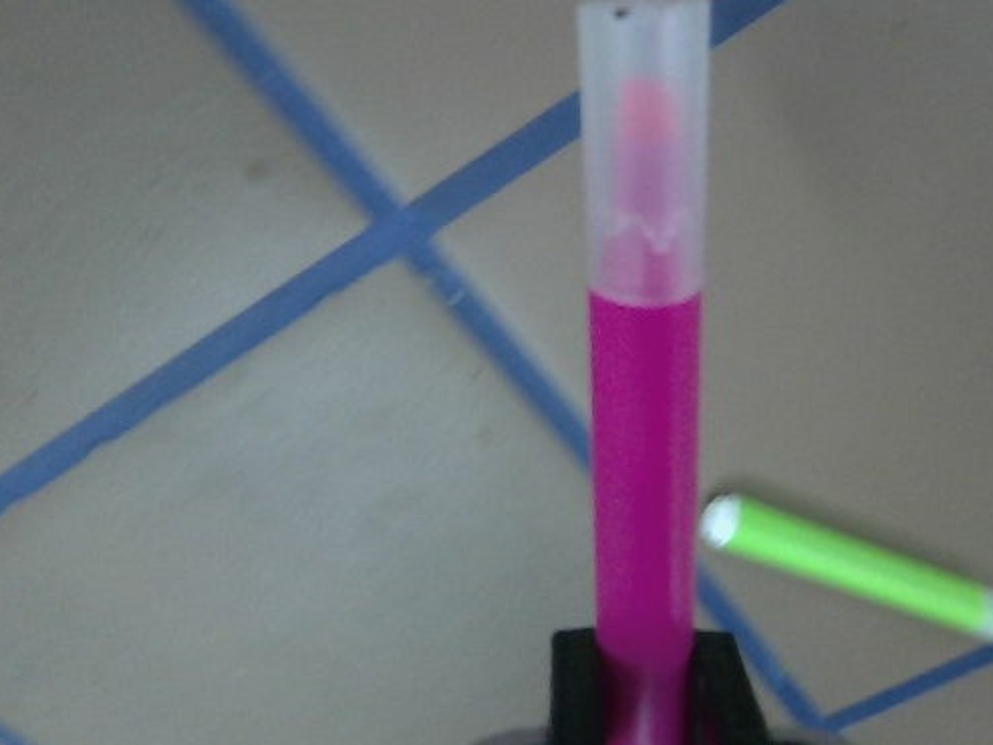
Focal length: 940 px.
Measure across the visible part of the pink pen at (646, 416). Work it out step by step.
Actual size: about 1.4 cm
Endpoints: (593, 416), (697, 416)
Apparent size = 697 - 593 = 104 px
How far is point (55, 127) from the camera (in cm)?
22.4
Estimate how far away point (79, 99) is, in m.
0.221
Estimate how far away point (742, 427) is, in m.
0.274
